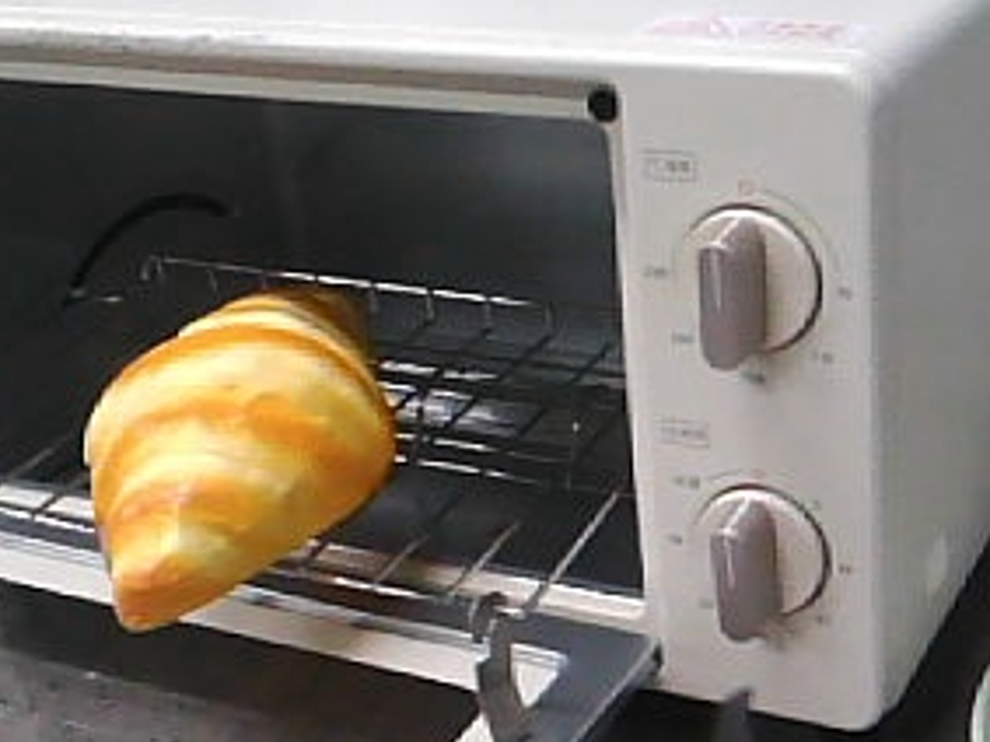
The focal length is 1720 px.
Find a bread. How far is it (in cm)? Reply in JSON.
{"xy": [243, 435], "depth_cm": 44.2}
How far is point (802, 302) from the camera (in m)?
0.400
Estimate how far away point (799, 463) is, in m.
0.422
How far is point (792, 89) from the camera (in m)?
0.381
